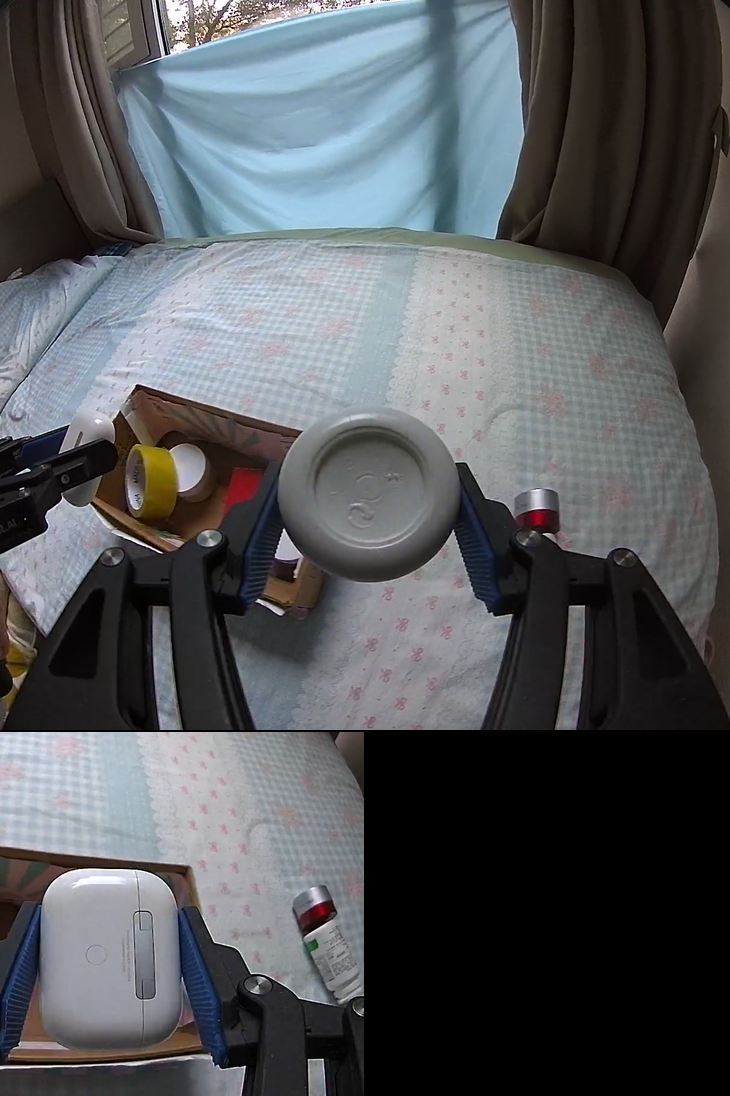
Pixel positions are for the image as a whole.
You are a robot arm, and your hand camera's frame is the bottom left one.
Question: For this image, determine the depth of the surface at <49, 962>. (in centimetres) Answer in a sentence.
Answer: The surface at <49, 962> is at a depth of 10.0 cm.

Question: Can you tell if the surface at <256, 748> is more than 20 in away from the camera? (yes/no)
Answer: yes

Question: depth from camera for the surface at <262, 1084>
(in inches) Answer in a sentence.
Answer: From the lens, the surface at <262, 1084> is about 2.4 in away.

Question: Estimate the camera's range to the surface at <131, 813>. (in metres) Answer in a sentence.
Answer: Measured from the camera, the surface at <131, 813> is 0.459 m away.

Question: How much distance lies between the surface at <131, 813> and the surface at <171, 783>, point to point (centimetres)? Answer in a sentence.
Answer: Between the surface at <131, 813> and the surface at <171, 783>, the distance is 9.1 cm.

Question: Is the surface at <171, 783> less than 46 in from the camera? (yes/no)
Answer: yes

